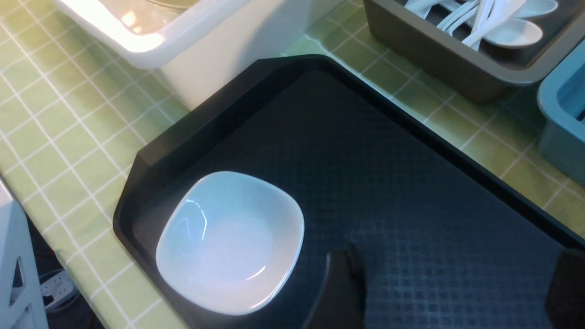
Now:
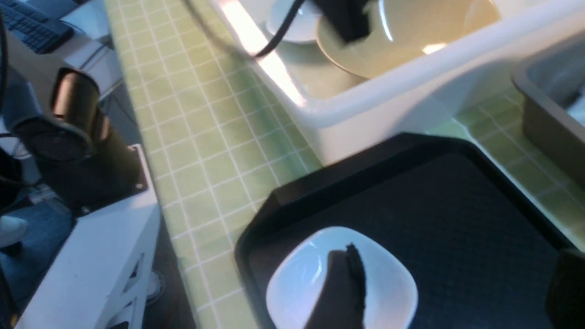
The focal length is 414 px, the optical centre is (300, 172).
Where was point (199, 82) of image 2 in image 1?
[26, 52]
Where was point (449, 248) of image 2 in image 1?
[326, 164]
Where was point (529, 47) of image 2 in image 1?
out of view
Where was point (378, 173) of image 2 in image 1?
[244, 108]
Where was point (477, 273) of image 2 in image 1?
[355, 180]
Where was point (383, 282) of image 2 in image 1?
[270, 213]
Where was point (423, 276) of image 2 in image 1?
[309, 197]
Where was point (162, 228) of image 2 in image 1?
[31, 225]
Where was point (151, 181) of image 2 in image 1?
[1, 178]
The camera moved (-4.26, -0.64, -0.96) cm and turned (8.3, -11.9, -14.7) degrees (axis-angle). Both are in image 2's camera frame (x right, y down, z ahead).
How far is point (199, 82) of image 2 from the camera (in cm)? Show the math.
Match in image 1: (26, 52)
Lens distortion: small
Without the rotation = (26, 52) rotated by (-8.3, 11.9, 14.7) degrees = (169, 76)
Disparity in x = 169 − 199 = -30 px
Pixels from centre = 169 − 300 = -131 px
Depth = (focal length × move right − pixels from centre × move ahead) ÷ disparity = (414 × (-4.26) − (-131) × (-0.96)) ÷ (-30) = (-1763.64 − 125.76) ÷ (-30) = -1889.4 ÷ (-30) = 63.0 cm
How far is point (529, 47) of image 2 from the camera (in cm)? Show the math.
Match in image 1: out of view, so can't triangulate
Estimated depth ≈ 43.7 cm
